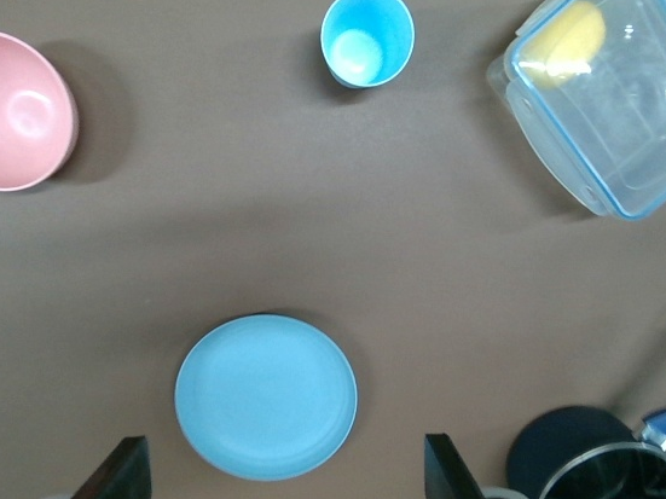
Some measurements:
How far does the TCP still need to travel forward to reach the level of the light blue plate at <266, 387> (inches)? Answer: about 14.0 inches
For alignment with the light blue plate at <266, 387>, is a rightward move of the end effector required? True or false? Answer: false
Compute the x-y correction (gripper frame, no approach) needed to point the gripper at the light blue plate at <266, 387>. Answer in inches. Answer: left: 1.8 inches, down: 4.5 inches
